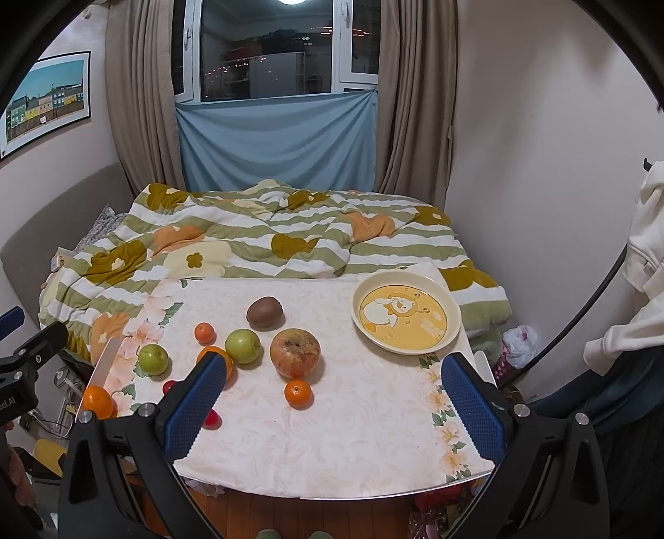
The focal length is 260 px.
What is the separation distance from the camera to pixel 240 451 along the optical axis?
261 millimetres

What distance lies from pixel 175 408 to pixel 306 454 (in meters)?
0.268

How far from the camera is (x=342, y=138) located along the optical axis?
1.417 m

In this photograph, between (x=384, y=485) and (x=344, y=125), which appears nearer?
(x=384, y=485)

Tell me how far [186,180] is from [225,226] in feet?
2.881

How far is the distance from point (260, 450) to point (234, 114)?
1.695 m

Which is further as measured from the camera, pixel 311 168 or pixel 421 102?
pixel 311 168

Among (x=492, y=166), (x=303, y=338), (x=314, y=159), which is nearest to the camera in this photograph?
(x=303, y=338)

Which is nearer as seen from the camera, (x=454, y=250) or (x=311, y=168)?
(x=454, y=250)

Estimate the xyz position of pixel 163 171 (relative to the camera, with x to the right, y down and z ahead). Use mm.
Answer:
(-1101, -729, 1272)

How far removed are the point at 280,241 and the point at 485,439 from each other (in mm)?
893

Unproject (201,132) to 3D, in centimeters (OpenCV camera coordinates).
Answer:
(-85.6, -98.7, 129.6)

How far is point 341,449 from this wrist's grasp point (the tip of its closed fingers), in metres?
0.225

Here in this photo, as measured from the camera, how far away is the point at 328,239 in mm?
899

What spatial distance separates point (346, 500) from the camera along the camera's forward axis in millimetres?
220

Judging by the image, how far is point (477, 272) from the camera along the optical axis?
681 mm

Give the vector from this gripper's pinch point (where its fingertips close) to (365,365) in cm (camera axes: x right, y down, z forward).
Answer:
(4.9, 8.9, 24.5)

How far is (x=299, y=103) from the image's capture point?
125.1 centimetres

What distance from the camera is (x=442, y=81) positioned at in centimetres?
99.7

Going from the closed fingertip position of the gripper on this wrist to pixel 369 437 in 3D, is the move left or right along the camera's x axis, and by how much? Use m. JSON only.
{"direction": "right", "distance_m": 0.047}

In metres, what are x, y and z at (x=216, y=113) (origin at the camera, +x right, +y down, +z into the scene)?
(-0.736, -1.079, 1.228)

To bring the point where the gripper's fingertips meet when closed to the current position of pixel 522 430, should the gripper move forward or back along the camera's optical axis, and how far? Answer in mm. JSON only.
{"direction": "back", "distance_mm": 78}

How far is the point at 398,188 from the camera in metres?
1.478

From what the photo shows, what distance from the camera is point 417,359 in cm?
37.9

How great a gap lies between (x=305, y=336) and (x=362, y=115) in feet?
4.869

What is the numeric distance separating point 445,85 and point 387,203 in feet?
2.690

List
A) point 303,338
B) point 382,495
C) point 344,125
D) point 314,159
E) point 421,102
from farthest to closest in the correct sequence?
point 314,159 → point 344,125 → point 421,102 → point 303,338 → point 382,495
